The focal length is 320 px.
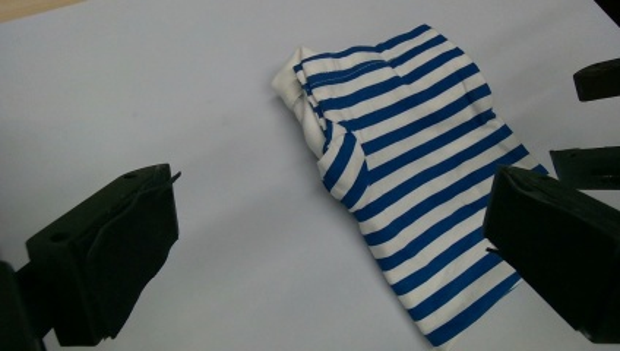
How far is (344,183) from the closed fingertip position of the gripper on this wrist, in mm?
94

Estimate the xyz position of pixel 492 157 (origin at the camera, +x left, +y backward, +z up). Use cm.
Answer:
(-13.5, -23.4, 1.4)

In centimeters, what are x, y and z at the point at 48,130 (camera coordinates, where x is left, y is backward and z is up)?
(17.7, -21.4, 3.0)

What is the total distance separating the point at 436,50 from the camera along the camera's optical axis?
0.25m

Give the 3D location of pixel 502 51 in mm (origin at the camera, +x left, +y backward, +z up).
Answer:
(-187, -306, 120)

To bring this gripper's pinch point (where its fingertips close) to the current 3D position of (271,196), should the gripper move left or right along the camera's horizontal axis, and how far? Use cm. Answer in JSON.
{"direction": "left", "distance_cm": 3.7}

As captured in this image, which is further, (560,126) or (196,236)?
(560,126)

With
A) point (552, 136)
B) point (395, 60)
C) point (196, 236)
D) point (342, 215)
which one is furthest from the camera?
point (552, 136)

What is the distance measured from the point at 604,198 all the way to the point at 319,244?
25.4cm

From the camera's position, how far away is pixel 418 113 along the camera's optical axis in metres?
0.24

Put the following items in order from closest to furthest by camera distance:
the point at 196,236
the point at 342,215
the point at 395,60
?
1. the point at 196,236
2. the point at 342,215
3. the point at 395,60

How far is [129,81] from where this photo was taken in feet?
0.77

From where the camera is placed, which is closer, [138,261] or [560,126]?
[138,261]

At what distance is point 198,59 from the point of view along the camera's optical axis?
24.9 cm

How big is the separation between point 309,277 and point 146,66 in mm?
197

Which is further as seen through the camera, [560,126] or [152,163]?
[560,126]

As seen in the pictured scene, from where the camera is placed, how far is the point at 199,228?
210 mm

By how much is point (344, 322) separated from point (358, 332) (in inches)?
0.46

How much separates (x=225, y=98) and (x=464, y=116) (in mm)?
182

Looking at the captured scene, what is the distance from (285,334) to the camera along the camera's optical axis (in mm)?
199

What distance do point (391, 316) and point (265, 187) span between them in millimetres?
122

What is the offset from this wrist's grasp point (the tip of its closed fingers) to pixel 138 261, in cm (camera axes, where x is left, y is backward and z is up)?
(4.9, 4.2, -1.2)

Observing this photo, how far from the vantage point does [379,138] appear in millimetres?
224

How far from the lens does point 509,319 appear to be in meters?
0.23

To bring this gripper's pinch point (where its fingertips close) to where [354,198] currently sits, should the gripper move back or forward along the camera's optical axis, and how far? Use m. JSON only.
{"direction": "forward", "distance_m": 0.094}

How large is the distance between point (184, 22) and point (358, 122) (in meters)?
0.17

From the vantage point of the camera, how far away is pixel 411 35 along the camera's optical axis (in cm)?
26.0
